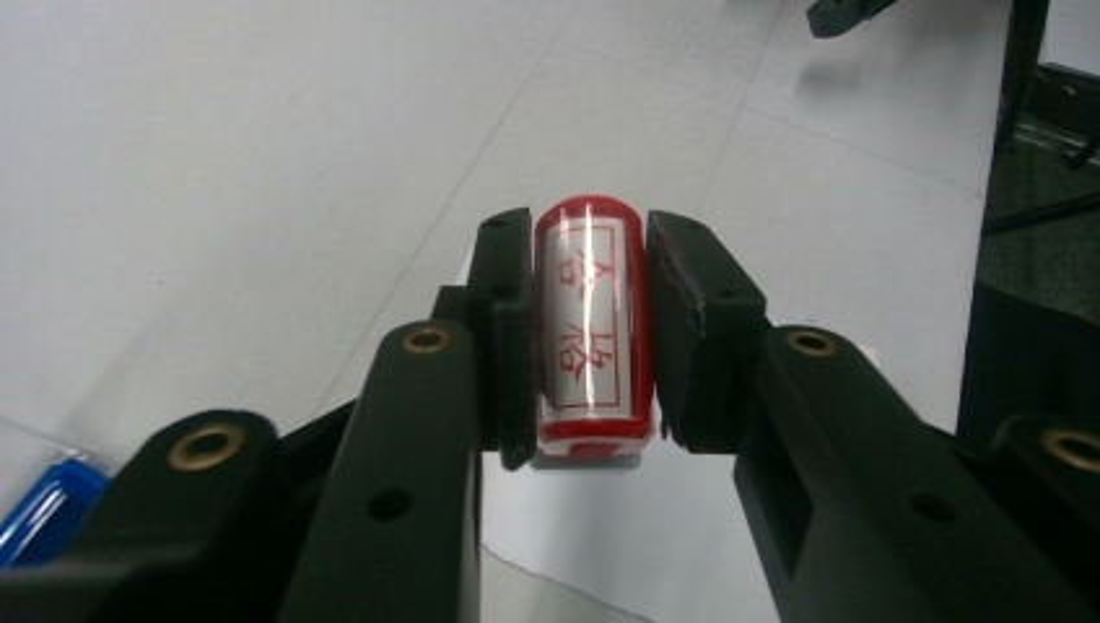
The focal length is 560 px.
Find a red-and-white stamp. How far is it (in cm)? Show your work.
Position in the image: (592, 333)
Endpoints: (594, 195), (594, 463)
Apparent size = 463 − 195 = 268 px
Real size ≈ 5.1 cm
Distance = focal length × real size ÷ apparent size = 560 × 5.1 ÷ 268 = 10.7 cm
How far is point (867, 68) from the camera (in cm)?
26.4
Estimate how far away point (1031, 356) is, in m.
0.29
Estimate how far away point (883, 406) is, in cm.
6.6
